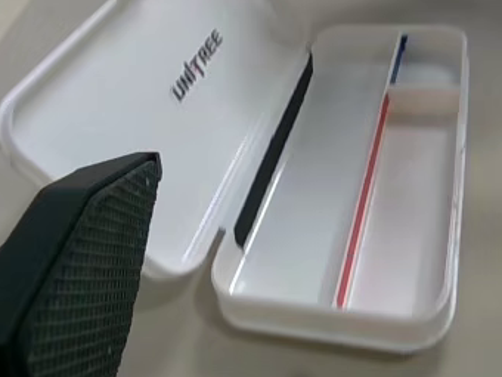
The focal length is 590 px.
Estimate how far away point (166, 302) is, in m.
0.217
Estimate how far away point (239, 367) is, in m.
0.193
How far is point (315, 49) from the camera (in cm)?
34.1
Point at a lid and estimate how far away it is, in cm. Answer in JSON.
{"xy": [185, 68], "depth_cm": 24.4}
